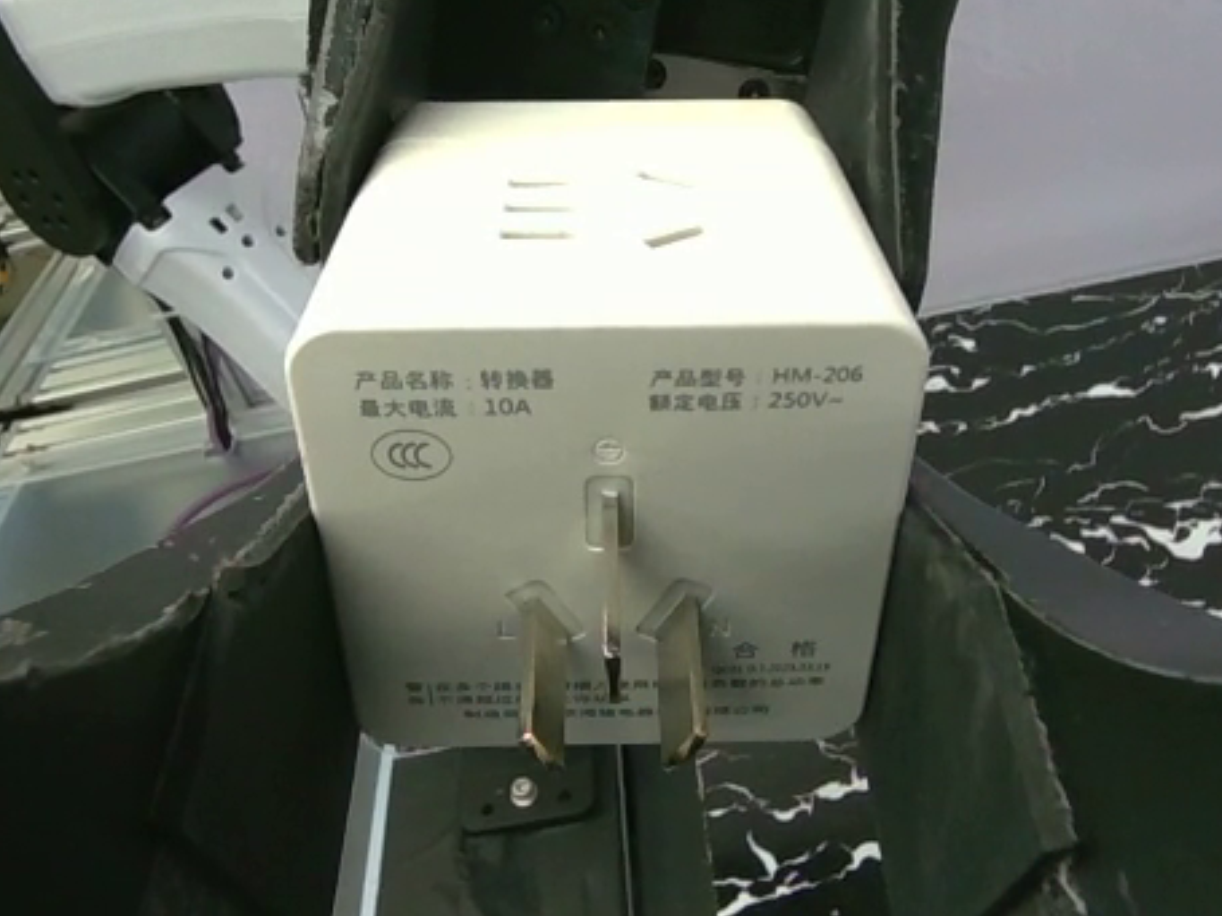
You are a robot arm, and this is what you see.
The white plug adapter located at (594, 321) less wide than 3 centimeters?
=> Nope.
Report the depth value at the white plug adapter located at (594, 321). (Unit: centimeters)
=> Approximately 9 centimeters.
